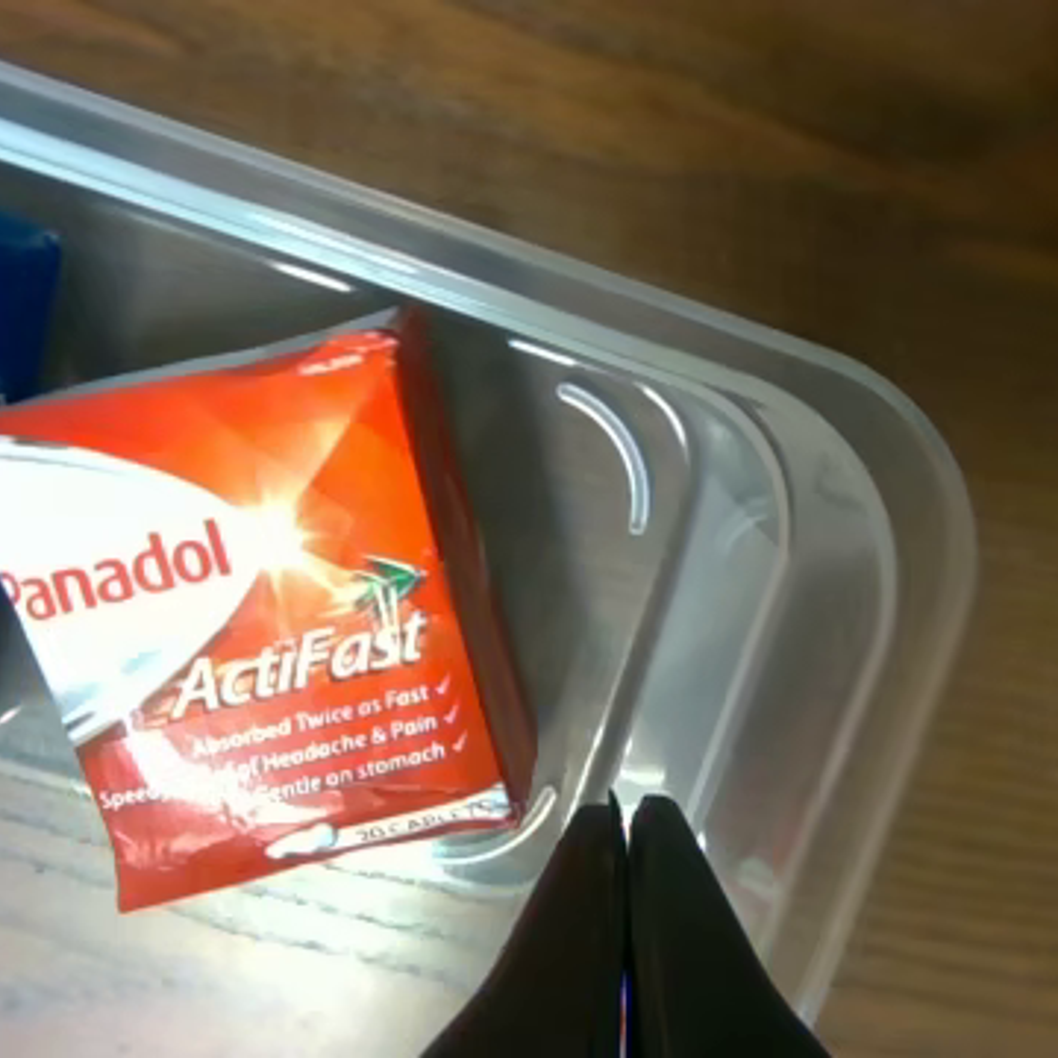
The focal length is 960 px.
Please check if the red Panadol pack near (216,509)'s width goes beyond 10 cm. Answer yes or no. No
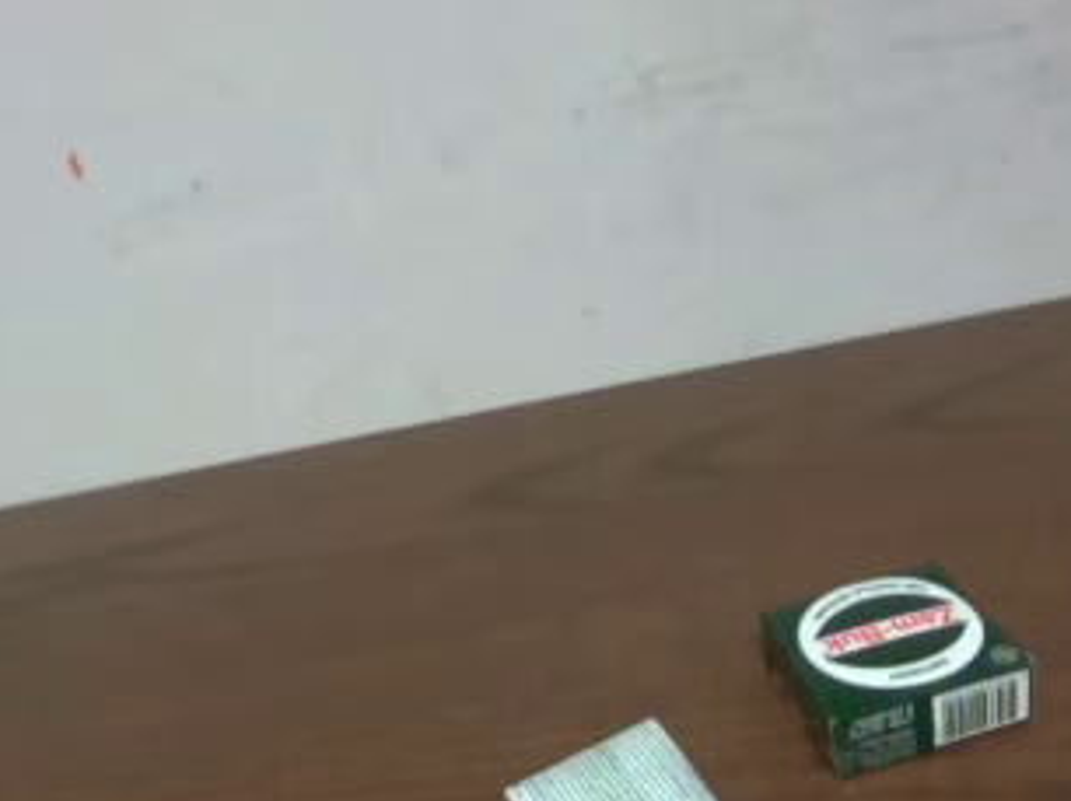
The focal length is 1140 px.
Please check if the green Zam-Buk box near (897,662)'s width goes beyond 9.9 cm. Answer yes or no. No
